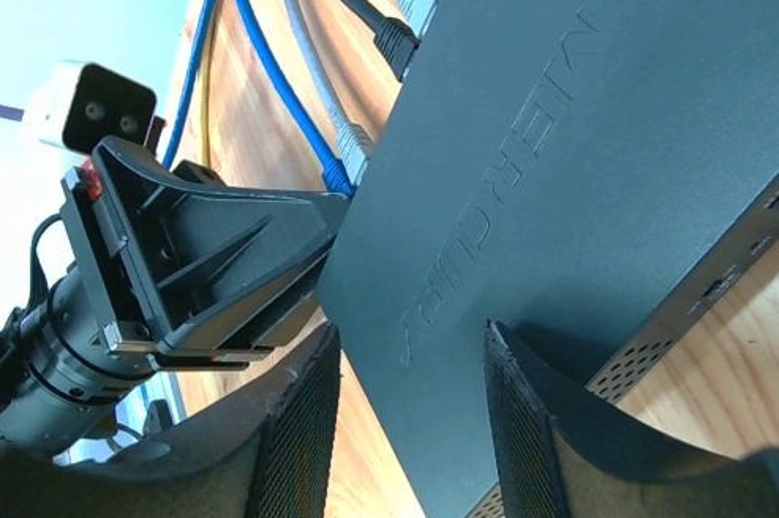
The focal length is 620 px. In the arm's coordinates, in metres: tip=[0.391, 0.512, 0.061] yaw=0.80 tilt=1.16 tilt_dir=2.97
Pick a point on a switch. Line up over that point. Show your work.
Switch: pixel (617, 111)
Where the gripper would land: (468, 327)
Error right in the image: about 0.047 m
Error up in the image: about 0.047 m
Image right, in the arm's axes = (cos(yaw), sin(yaw)) = (cos(0.80), sin(0.80)) = (0.697, 0.717)
Image up, in the arm's axes = (-sin(yaw), cos(yaw)) = (-0.717, 0.697)
Move = error right * image right + error up * image up = 0.047 * (0.697, 0.717) + 0.047 * (-0.717, 0.697) = (-0.001, 0.066) m
New position = tip + move = (0.391, 0.512) + (-0.001, 0.066) = (0.390, 0.578) m
Distance to move = sqrt((-0.001)^2 + 0.066^2) = 0.066 m
Lined up already (within 0.02 m)? 0.066 >= 0.02, so no
